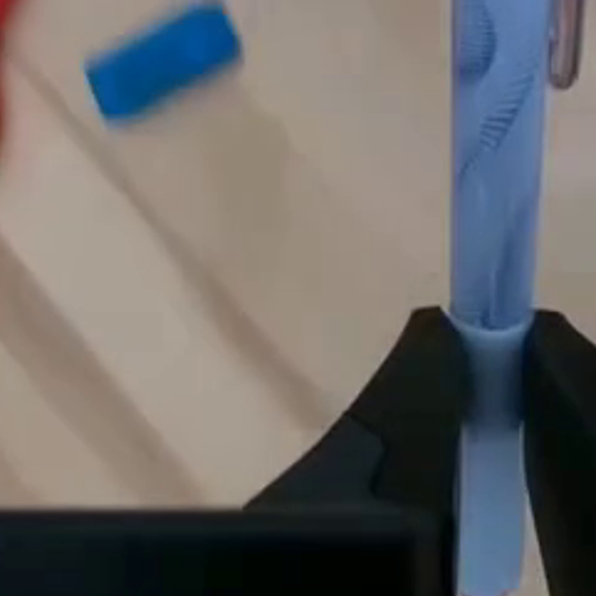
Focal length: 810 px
Is the tiny blue eraser near x=184, y=50 skinnier than 49 mm? (Y/N)
Answer: Y
Would the tiny blue eraser near x=184, y=50 have to shift to the right or to the left to be centred horizontally in the shot?
Answer: Right
